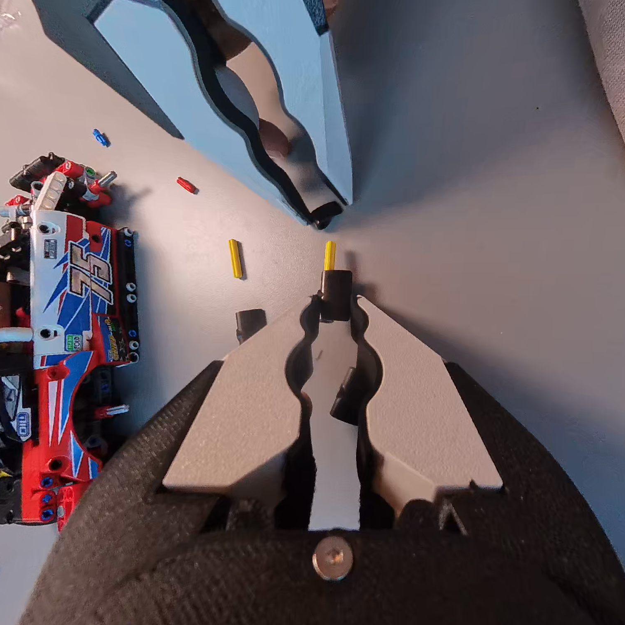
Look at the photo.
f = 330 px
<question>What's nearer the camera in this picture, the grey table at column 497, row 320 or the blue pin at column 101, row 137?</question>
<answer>The grey table is the nearer one.</answer>
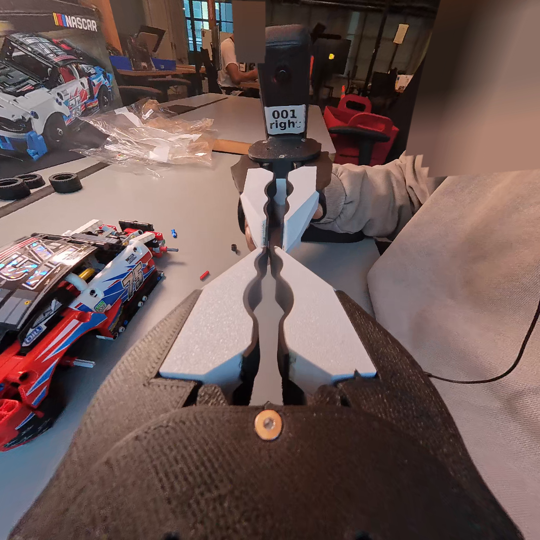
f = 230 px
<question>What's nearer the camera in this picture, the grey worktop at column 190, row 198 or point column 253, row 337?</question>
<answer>Point column 253, row 337 is the nearer one.</answer>
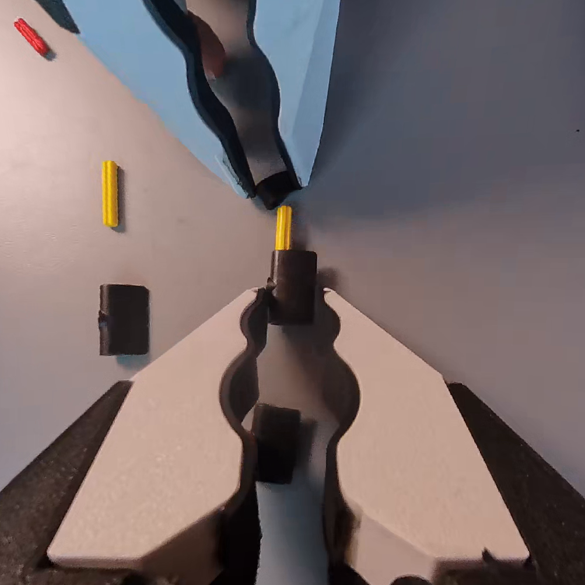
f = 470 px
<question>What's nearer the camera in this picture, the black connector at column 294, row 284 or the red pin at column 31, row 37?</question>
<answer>The black connector is the nearer one.</answer>
